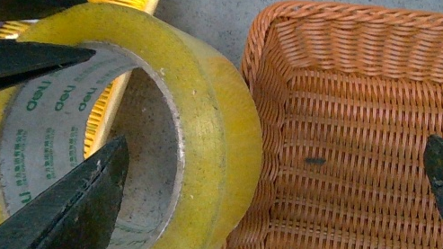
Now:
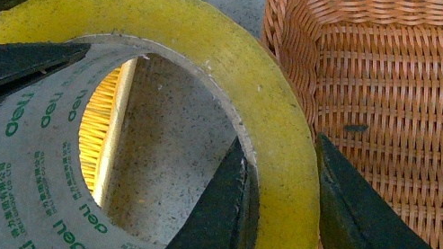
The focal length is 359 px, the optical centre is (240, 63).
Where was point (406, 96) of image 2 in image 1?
[360, 136]
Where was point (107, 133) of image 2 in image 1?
[92, 144]
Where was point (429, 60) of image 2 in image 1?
[383, 107]
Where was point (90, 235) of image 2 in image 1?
hidden
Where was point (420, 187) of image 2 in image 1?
[366, 218]
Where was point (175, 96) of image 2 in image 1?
[157, 119]
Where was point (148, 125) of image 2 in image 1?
[129, 143]
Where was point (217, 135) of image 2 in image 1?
hidden
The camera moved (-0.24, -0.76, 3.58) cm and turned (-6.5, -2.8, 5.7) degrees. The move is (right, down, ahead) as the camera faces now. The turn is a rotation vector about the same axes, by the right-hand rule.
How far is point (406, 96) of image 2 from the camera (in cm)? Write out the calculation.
Match in image 1: (360, 136)
Lens distortion: small
With the camera's turn undone = (360, 136) rotated by (6.5, 2.8, -5.7) degrees = (383, 82)
Parallax in x = 383 - 406 = -23 px
Pixels from centre = 383 - 240 = 143 px
Depth = (focal length × move right - pixels from centre × move ahead) / parallax = (359 × (-0.24) - 143 × 3.58) / (-23) = (-86.16 - 511.94) / (-23) = -598.1 / (-23) = 26.0 cm
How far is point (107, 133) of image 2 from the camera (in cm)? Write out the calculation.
Match in image 1: (92, 144)
Lens distortion: small
With the camera's turn undone = (92, 144) rotated by (6.5, 2.8, -5.7) degrees = (121, 114)
Parallax in y = 114 - 133 = -19 px
Pixels from centre = 114 - 63 = 51 px
Depth = (focal length × move down - pixels from centre × move ahead) / parallax = (359 × (-0.76) - 51 × 3.58) / (-19) = (-272.84 - 182.58) / (-19) = -455.42 / (-19) = 24.0 cm
